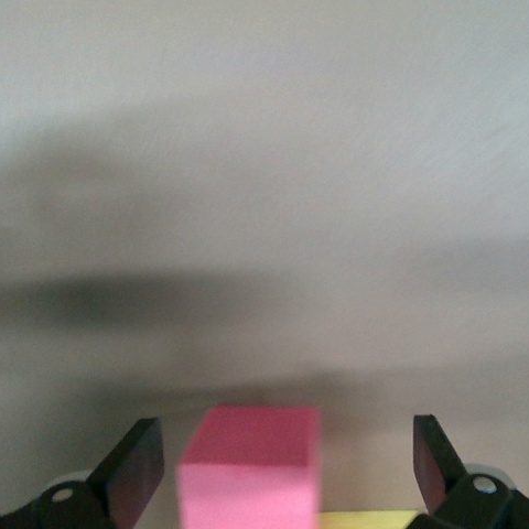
the pink block horizontal side vs hand: left
gripper-frame vertical shift to the pink block (cm; positive means down): 3.5
